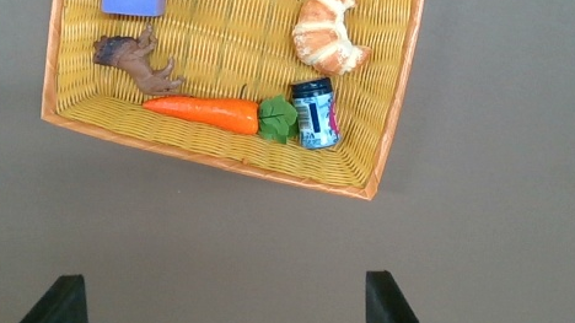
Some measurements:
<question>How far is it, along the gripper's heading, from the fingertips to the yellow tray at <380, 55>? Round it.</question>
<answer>roughly 16 inches</answer>
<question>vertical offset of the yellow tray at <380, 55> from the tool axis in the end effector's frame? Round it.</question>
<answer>3 inches up</answer>
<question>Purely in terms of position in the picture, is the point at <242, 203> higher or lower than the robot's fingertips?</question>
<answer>higher</answer>
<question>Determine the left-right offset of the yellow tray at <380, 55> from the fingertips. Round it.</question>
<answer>6 inches to the right</answer>
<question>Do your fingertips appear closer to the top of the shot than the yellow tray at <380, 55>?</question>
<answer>no</answer>
